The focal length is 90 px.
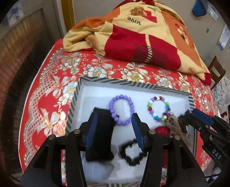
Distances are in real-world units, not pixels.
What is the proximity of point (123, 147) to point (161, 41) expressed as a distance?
1.118 ft

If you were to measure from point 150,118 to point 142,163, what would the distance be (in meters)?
0.108

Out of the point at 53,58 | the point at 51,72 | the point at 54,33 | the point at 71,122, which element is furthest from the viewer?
the point at 54,33

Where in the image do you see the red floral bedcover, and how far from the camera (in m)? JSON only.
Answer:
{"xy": [50, 93], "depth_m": 0.193}

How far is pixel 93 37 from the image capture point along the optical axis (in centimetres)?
23.6

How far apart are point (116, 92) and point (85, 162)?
0.536 feet

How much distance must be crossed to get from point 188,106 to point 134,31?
312 millimetres

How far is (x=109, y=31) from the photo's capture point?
23.4cm

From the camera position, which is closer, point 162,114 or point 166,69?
point 162,114

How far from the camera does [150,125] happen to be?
186 mm

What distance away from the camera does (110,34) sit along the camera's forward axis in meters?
0.237

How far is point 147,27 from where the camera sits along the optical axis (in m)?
0.244

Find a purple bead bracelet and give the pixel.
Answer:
(120, 110)

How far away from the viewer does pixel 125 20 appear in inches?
9.11

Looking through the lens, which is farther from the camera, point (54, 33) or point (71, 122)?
point (54, 33)

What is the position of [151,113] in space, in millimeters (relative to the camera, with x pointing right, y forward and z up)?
(89, 197, -46)

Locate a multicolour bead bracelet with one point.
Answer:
(158, 108)

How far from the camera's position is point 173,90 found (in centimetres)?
20.1

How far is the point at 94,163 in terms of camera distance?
112mm

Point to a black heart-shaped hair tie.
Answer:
(132, 152)

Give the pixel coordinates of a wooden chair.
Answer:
(215, 71)

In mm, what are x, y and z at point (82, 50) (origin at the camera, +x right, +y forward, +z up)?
(-107, 266, 149)
